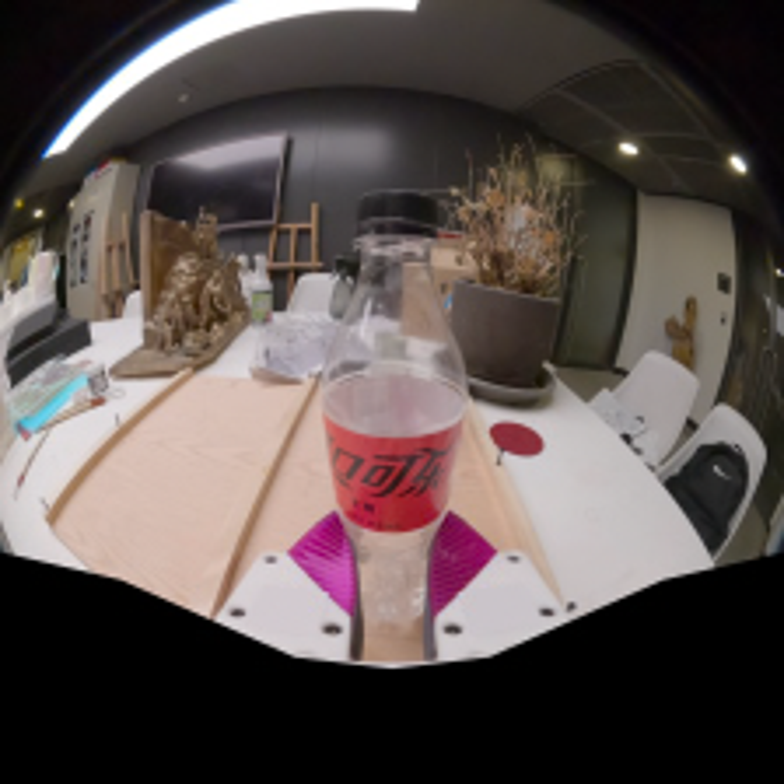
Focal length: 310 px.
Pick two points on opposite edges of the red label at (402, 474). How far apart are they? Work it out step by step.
True size ≈ 4.0 cm
Opposite edges: (332, 473), (448, 476)
Size in pixels = √((448 - 332)² + (476 - 473)²) = 116 px
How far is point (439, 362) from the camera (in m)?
0.087
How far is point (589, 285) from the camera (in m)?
2.825
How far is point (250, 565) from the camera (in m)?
0.209
